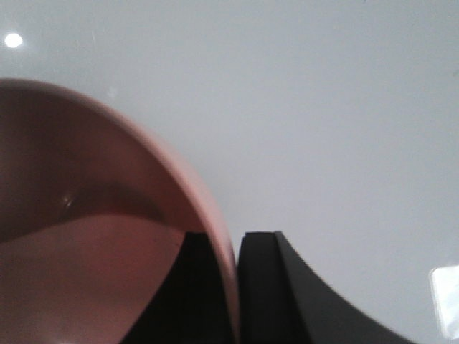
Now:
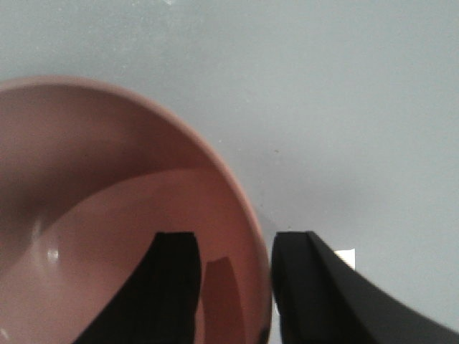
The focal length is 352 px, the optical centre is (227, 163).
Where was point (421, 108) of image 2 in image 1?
[274, 185]
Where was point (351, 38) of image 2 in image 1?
[228, 141]
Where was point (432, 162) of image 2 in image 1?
[283, 220]
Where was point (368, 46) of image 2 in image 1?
[239, 146]
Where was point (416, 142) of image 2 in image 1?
[272, 208]
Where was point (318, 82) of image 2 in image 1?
[209, 169]
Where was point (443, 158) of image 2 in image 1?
[290, 217]
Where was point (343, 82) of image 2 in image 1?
[225, 169]
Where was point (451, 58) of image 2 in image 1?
[289, 154]
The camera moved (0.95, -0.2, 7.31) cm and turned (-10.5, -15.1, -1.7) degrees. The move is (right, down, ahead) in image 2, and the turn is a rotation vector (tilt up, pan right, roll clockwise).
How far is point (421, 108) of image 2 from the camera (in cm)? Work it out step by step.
Same point in image 1: (274, 185)
Lens distortion: small
Without the rotation = (274, 185) rotated by (10.5, 15.1, 1.7) degrees = (375, 122)
Shift in x = 375 - 421 = -46 px
Pixels from centre = 375 - 227 = 148 px
Depth = (focal length × move right - pixels from centre × move ahead) / shift = (352 × 0.95 - 148 × 7.31) / (-46) = (334.4 - 1081.88) / (-46) = -747.48 / (-46) = 16.2 cm
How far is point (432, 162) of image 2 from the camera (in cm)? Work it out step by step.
Same point in image 1: (283, 220)
Lens distortion: small
Without the rotation = (283, 220) rotated by (10.5, 15.1, 1.7) degrees = (383, 160)
Shift in x = 383 - 432 = -49 px
Pixels from centre = 383 - 227 = 156 px
Depth = (focal length × move right - pixels from centre × move ahead) / shift = (352 × 0.95 - 156 × 7.31) / (-49) = (334.4 - 1140.36) / (-49) = -805.96 / (-49) = 16.4 cm
